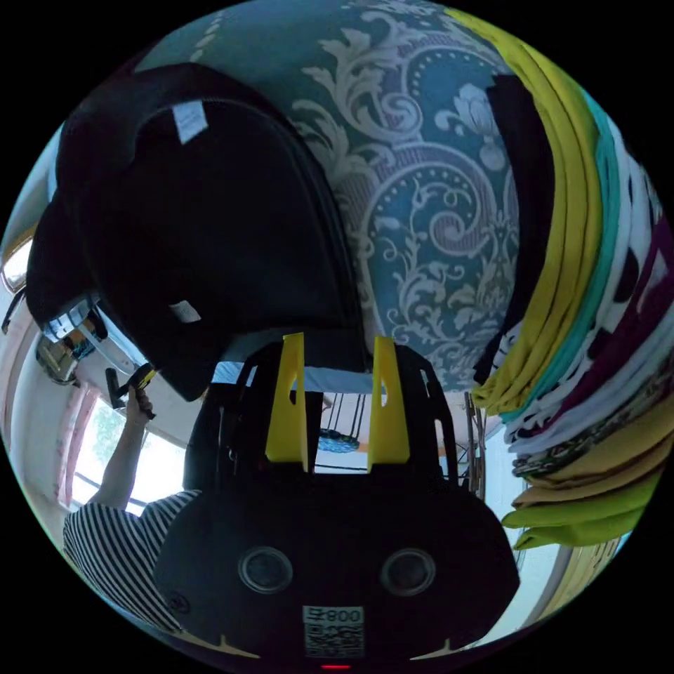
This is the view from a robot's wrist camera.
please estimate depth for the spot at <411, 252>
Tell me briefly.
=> Depth: 0.134 m.
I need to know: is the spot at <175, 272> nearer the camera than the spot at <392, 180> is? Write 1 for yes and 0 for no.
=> 0
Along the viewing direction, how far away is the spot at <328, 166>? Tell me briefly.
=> Maybe 0.098 m.
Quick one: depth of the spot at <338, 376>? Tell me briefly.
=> It's about 0.288 m away.
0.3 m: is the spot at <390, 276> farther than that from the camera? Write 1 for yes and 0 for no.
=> 0
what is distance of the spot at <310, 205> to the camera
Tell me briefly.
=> 0.112 m.
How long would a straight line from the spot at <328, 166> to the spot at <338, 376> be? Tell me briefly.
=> They're about 0.251 m apart.
